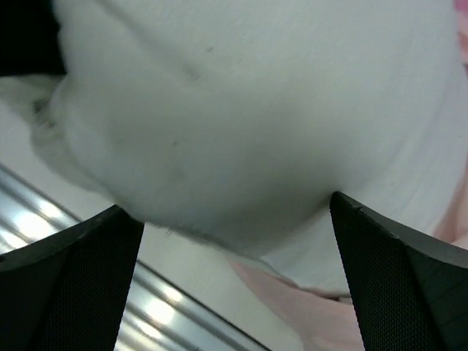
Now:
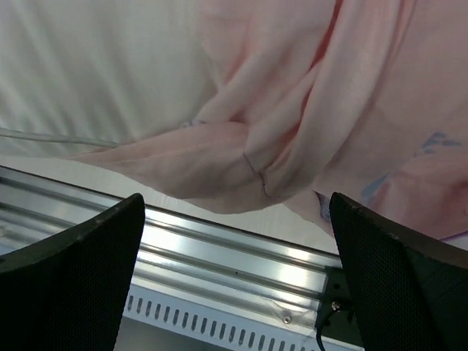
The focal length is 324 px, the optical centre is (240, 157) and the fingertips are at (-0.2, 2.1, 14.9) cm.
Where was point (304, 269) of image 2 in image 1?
out of view
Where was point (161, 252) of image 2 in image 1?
[144, 317]
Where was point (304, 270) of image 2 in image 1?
out of view
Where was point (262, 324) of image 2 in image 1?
out of view
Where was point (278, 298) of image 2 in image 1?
out of view
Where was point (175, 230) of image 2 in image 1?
[163, 299]
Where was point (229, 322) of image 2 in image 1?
out of view
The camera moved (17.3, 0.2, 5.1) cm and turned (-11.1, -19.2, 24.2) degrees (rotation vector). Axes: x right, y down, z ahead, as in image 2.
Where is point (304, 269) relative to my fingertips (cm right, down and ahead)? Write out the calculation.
Match in image 1: out of view, so can't triangulate
Depth ≈ 34.3 cm
Right of the camera = (x - centre x) · depth / focal length = (304 - 240) · 34.3 / 324 = 6.8 cm
Down from the camera = (y - centre y) · depth / focal length = (269 - 157) · 34.3 / 324 = 11.9 cm
Offset = (right, down, depth) - fingertips = (6.8, 11.9, 34.3) - (-0.2, 2.1, 14.9) = (7.0, 9.8, 19.4) cm
Between the fingers? no
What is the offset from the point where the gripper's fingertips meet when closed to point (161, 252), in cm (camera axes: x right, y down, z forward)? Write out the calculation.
Match in image 1: (144, 317)
Lens distortion: small
Corrected for the turn = (144, 317) rotated by (11.1, 19.2, -24.2) degrees = (310, 246)
Parallax in x = 310 - 161 = 149 px
Pixels from centre = 310 - 240 = 70 px
Depth = (focal length · move right - pixels from centre · move ahead) / parallax = (324 · 17.3 - 70 · 5.1) / 149 = (5605.2 - 357) / 149 = 5248.2 / 149 = 35.2 cm
Right of the camera = (x - centre x) · depth / focal length = (161 - 240) · 35.2 / 324 = -8.6 cm
Down from the camera = (y - centre y) · depth / focal length = (252 - 157) · 35.2 / 324 = 10.3 cm
Offset = (right, down, depth) - fingertips = (-8.6, 10.3, 35.2) - (-0.2, 2.1, 14.9) = (-8.4, 8.2, 20.3) cm
Between the fingers? no
